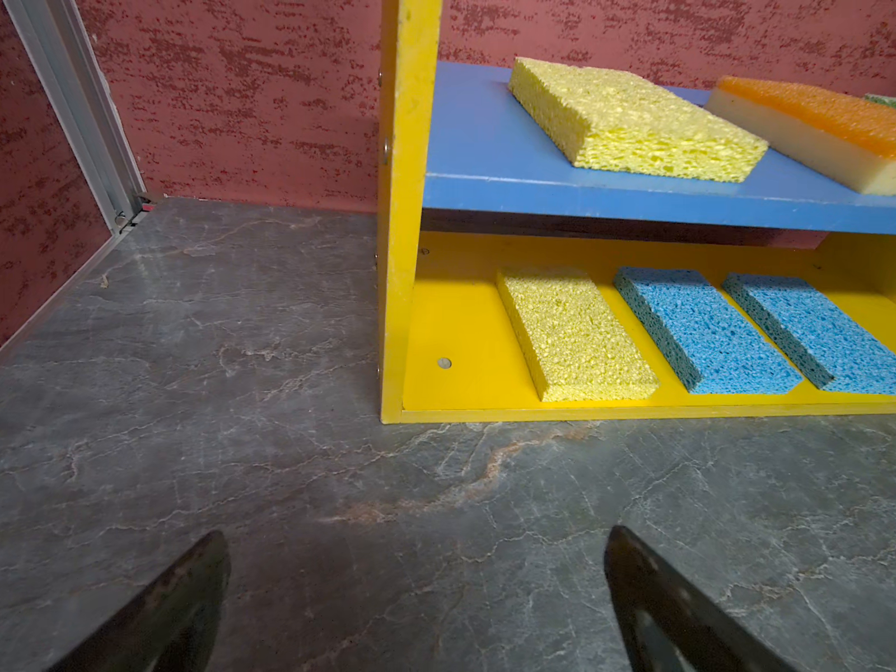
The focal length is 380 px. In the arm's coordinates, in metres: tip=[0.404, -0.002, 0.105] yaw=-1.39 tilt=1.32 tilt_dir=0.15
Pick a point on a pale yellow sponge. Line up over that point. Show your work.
Pale yellow sponge: at (583, 355)
Going straight down, the gripper lands at: (393, 644)
Error right in the image ≈ 0.117 m
Error up in the image ≈ 0.139 m
Image right, in the arm's axes = (cos(yaw), sin(yaw)) = (cos(-1.39), sin(-1.39)) = (0.180, -0.984)
Image up, in the arm's axes = (-sin(yaw), cos(yaw)) = (0.984, 0.180)
Move = error right · image right + error up · image up = 0.117 · (0.180, -0.984) + 0.139 · (0.984, 0.180) = (0.158, -0.090) m
Goal = tip + move = (0.404, -0.002) + (0.158, -0.090) = (0.562, -0.092) m
Length of the move = √(0.158² + (-0.090)²) = 0.182 m
Lined up before the move (within 0.02 m)? 0.182 ≥ 0.02, so no
